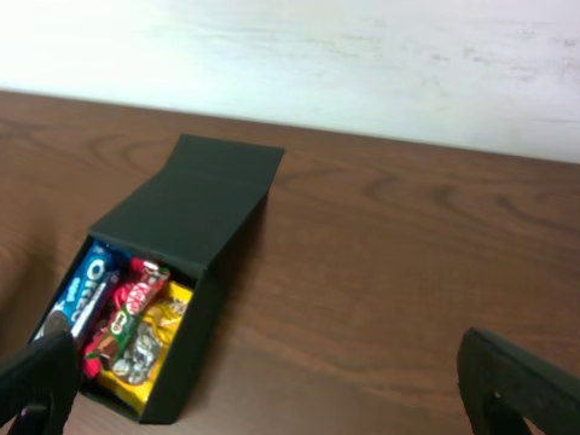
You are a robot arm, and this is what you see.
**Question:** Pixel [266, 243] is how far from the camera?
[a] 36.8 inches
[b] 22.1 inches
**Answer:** b

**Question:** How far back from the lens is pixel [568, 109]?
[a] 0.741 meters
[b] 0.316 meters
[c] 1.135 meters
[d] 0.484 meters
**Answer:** d

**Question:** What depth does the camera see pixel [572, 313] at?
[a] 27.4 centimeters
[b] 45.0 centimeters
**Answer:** b

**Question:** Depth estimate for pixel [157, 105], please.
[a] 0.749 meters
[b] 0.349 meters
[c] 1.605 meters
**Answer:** a

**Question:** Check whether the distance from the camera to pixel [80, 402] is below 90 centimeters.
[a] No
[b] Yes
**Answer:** b

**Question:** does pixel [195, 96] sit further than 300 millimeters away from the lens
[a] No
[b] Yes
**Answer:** b

